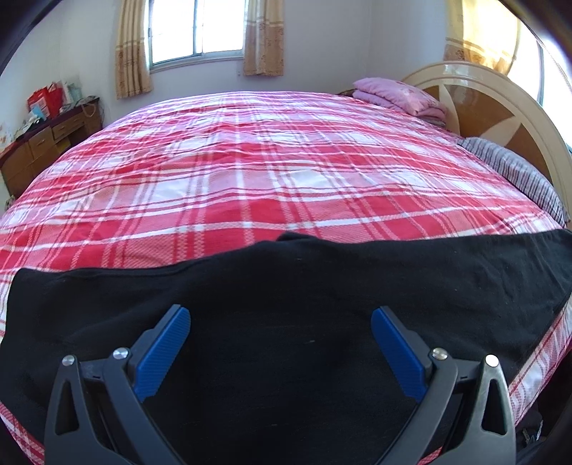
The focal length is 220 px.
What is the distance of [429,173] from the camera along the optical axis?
311mm

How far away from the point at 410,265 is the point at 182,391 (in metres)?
0.167

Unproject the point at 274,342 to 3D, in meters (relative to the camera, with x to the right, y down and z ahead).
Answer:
(-0.002, 0.051, 0.105)

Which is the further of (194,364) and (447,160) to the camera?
(447,160)

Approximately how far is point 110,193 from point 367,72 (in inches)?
101.17

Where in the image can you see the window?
[198,30]

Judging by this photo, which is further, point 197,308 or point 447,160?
point 447,160

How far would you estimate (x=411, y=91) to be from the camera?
866 millimetres

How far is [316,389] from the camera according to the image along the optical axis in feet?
0.299

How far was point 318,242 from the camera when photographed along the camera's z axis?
0.144m

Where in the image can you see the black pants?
[304, 321]

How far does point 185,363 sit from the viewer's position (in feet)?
0.300

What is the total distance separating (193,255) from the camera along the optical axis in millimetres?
156

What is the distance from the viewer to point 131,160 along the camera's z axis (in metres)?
0.295

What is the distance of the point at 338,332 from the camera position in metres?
0.112

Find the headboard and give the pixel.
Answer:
[476,103]

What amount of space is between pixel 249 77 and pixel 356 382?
2310mm

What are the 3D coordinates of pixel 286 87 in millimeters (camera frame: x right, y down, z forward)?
(68, -1546, 1756)

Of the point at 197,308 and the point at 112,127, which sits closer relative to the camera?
the point at 197,308

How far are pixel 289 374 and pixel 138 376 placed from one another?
71 millimetres
